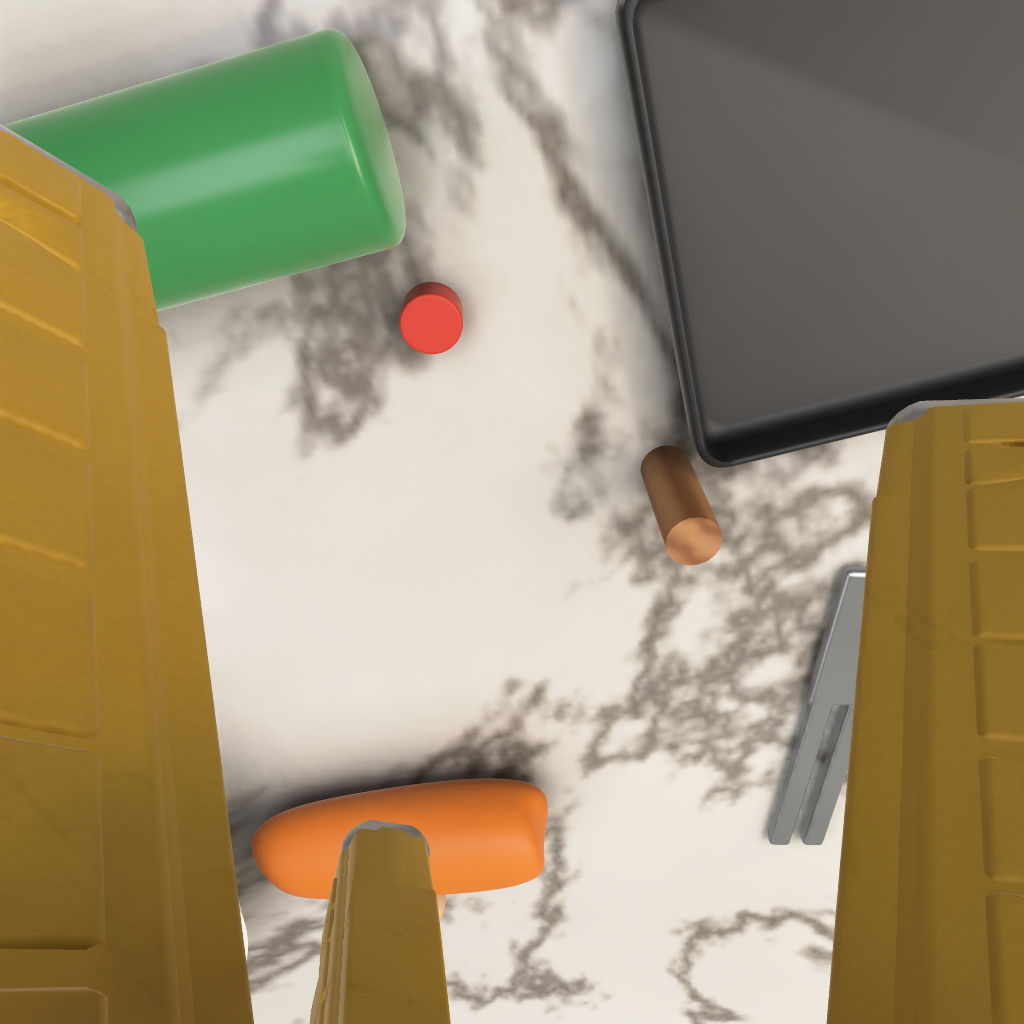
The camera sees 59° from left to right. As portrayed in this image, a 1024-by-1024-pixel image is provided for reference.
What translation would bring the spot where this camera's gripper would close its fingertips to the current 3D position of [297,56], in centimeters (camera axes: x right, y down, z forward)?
(-4.7, -11.6, 8.6)

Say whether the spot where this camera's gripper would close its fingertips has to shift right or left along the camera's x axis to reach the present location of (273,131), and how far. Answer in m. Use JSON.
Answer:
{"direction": "left", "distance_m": 0.052}

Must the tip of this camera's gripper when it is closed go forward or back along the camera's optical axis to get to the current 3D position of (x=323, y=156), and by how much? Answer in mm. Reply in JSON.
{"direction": "forward", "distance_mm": 85}

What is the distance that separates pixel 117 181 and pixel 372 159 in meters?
0.062

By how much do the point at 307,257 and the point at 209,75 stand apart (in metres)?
0.048

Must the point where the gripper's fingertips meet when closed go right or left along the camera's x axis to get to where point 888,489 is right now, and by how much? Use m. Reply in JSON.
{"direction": "right", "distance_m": 0.051}

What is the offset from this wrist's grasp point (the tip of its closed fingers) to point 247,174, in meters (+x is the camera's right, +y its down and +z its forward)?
(-0.059, -0.087, 0.087)

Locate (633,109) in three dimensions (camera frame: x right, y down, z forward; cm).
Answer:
(3.5, -11.5, 26.0)

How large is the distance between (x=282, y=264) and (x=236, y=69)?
0.155ft

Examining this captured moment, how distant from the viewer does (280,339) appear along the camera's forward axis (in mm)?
301

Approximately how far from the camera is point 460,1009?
0.500 meters

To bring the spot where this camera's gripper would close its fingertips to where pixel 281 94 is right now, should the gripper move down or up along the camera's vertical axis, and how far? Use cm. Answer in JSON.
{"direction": "up", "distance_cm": 10.5}

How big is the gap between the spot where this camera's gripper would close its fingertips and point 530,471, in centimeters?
19.6

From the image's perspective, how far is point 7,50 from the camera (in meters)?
0.255

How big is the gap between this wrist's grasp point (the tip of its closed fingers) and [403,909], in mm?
56

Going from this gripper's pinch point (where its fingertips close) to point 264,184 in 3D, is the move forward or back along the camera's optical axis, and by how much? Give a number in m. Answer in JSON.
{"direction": "forward", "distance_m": 0.088}

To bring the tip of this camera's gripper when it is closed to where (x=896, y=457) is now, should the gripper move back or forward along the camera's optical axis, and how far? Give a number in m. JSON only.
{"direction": "back", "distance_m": 0.021}

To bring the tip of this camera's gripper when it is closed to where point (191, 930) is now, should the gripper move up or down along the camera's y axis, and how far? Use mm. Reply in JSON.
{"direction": "down", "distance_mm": 19}

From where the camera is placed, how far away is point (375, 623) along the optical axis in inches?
14.27

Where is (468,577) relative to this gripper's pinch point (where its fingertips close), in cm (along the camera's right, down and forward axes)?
(-1.1, 2.0, 21.7)
